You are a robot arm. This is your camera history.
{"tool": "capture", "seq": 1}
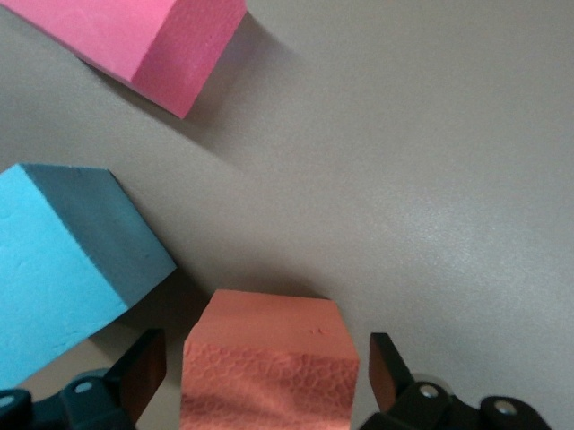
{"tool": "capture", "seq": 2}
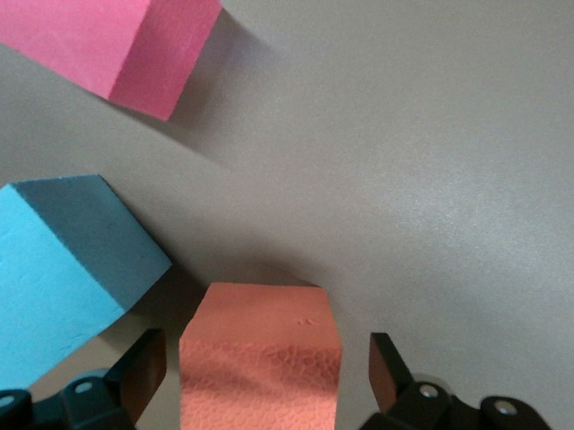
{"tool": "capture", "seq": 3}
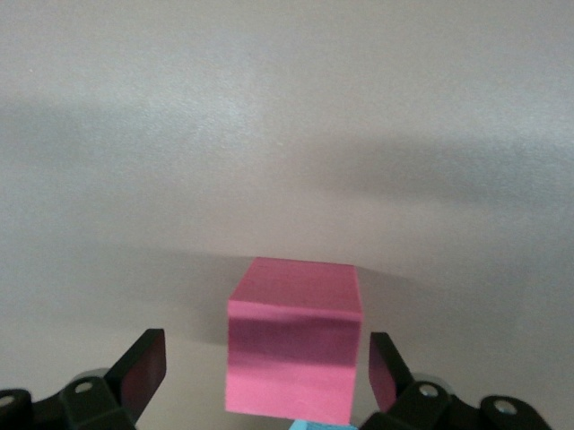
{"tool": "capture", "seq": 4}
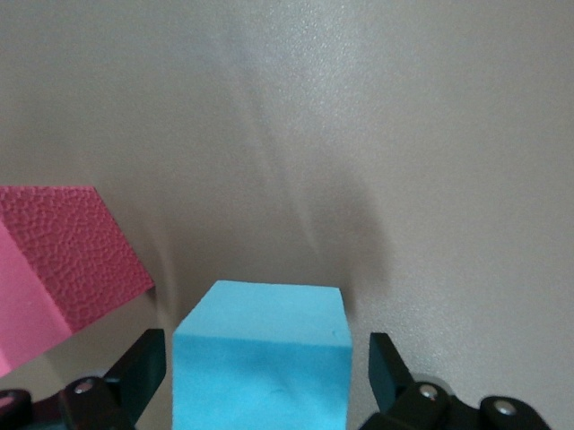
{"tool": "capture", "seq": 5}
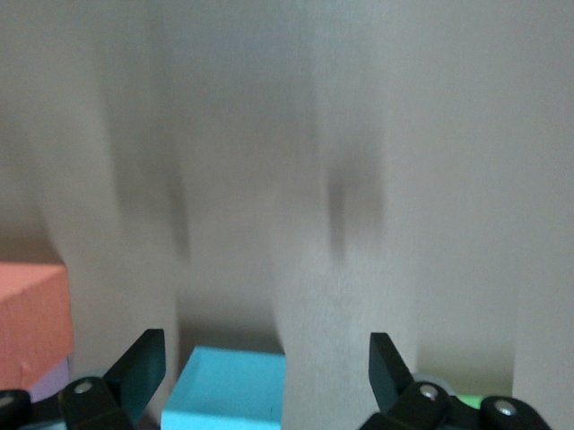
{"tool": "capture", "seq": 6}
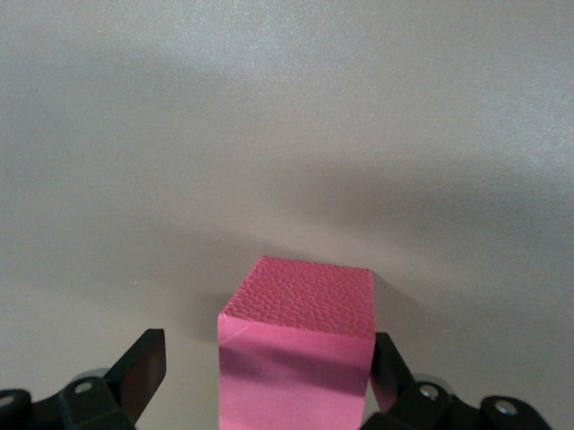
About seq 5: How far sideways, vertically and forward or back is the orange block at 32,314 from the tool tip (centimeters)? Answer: 14 left, 0 up, 3 forward
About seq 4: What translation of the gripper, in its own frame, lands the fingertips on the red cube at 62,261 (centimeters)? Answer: 7 left, 5 up, 3 back
